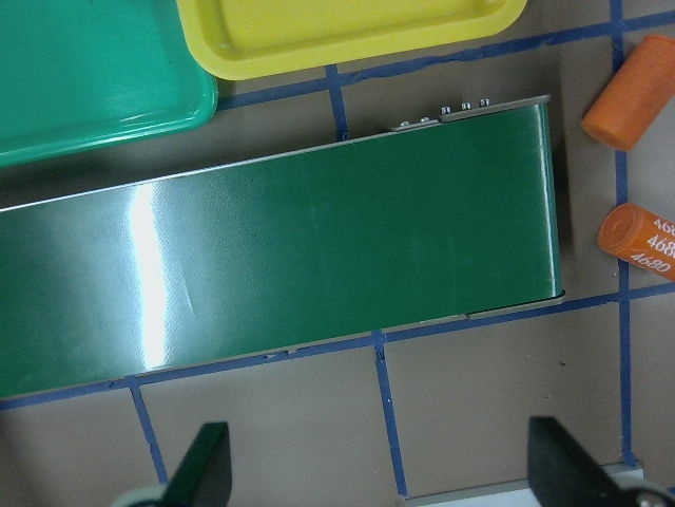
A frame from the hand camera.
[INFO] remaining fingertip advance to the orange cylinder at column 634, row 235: 0.26 m
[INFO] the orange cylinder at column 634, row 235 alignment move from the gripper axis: right 0.24 m / up 0.04 m
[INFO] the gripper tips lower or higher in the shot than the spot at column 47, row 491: higher
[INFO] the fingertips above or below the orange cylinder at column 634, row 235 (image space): below
